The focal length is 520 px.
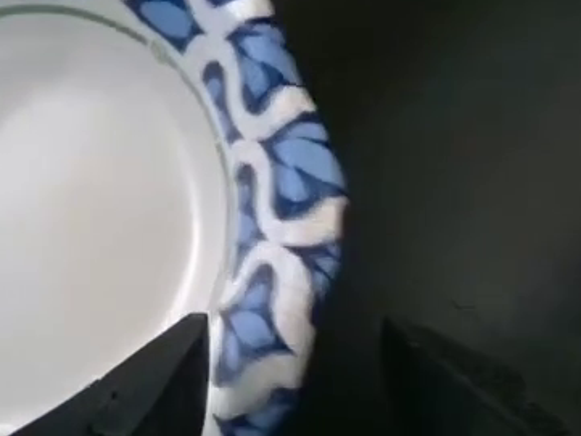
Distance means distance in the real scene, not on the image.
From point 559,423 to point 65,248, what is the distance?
0.118 m

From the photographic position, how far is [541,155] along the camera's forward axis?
0.162 metres

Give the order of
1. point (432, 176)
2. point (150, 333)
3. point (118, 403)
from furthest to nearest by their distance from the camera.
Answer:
point (432, 176)
point (150, 333)
point (118, 403)

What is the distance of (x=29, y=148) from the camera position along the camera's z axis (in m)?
0.139

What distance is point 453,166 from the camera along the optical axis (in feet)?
0.529

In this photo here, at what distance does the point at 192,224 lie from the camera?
0.134 m

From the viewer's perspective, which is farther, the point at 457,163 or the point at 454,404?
the point at 457,163

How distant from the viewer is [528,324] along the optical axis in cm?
15.1

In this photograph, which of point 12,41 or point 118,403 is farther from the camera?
point 12,41

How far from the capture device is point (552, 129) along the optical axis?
0.537 feet

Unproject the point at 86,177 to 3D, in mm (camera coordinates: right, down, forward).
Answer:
(-56, -11, 138)

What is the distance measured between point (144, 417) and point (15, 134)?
0.356 ft

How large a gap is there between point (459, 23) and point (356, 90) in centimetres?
4.0

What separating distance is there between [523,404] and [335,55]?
0.124m

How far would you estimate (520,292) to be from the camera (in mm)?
153

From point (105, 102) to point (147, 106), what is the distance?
0.012 metres

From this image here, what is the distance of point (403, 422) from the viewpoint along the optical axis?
9.4 centimetres

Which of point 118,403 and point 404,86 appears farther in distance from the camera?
point 404,86

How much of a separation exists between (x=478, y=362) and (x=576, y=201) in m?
0.097

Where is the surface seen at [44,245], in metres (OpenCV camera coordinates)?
(-0.066, 0.007, 0.135)

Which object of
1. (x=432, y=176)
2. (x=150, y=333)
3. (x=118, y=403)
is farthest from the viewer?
(x=432, y=176)

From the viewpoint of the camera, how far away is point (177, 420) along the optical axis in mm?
74

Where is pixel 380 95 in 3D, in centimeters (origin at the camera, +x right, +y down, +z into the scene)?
(2.7, -3.7, 16.5)
